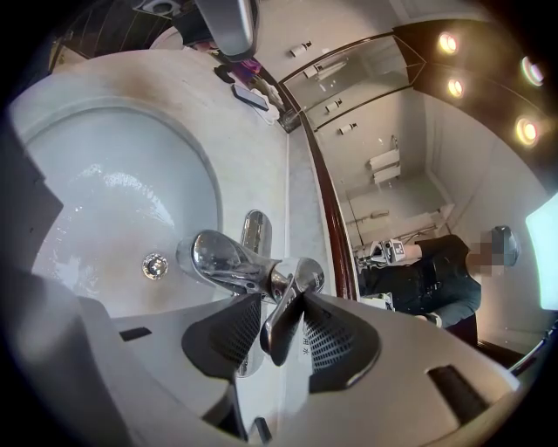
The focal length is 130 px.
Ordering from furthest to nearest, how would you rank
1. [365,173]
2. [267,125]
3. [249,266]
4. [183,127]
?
[365,173], [267,125], [183,127], [249,266]

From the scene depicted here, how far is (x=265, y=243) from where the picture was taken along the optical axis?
24.1cm

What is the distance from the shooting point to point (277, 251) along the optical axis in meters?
0.27

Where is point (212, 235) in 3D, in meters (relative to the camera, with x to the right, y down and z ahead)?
(-0.040, 0.006, 0.072)

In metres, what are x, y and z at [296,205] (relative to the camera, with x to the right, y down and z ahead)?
(0.043, -0.049, 0.340)

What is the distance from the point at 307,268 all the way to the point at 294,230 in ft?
0.57

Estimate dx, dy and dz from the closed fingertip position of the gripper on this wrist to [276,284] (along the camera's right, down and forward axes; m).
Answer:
(0.003, 0.010, 0.026)

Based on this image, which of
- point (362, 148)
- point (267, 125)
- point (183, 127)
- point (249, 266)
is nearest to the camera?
point (249, 266)

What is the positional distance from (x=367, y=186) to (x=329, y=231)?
5.449 ft

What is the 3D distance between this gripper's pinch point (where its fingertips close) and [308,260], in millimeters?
53

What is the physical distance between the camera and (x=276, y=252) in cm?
26.3

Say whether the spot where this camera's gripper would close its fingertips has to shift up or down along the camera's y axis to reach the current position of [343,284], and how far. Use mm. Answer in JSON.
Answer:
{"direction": "down", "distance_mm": 40}

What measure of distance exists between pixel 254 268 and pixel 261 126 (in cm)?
50.2

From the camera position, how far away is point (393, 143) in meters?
0.96

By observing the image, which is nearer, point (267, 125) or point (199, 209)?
point (199, 209)

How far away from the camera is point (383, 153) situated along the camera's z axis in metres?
1.07

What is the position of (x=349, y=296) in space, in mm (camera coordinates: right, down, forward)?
(103, 108, 171)

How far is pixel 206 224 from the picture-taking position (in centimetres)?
20.0

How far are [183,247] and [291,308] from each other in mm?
85

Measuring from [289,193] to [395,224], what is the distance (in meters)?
1.59

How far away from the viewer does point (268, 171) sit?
347 millimetres

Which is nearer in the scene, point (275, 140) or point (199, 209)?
point (199, 209)

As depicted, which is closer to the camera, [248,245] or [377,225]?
[248,245]

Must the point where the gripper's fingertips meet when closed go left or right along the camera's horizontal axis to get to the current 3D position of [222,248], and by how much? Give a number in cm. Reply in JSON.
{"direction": "left", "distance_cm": 2.9}

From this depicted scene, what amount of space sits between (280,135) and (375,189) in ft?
5.04

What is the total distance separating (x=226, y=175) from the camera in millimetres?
220

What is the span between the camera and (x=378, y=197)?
1.45 m
